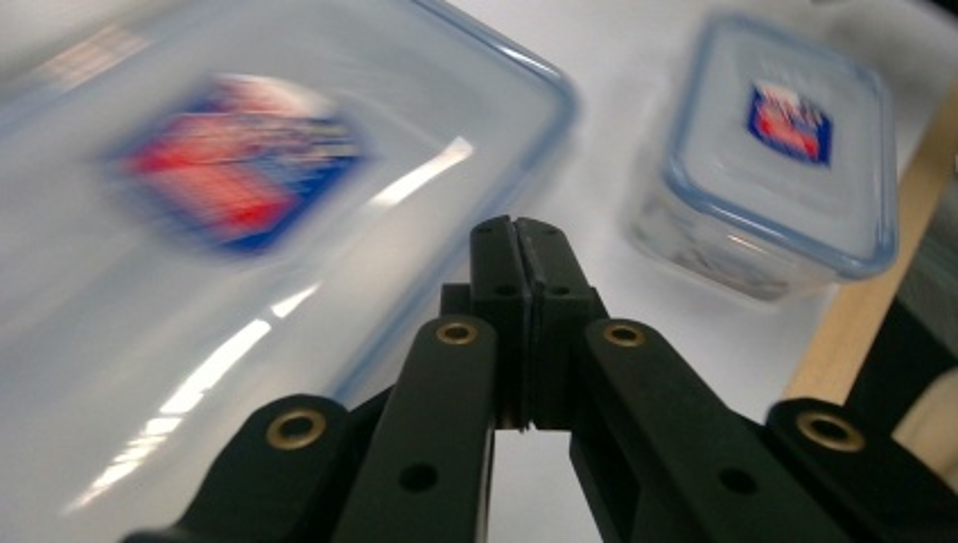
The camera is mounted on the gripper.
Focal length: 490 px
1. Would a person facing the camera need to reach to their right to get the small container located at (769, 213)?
No.
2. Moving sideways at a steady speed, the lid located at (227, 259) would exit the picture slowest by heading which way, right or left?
Right.
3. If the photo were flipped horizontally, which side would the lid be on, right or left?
Right.
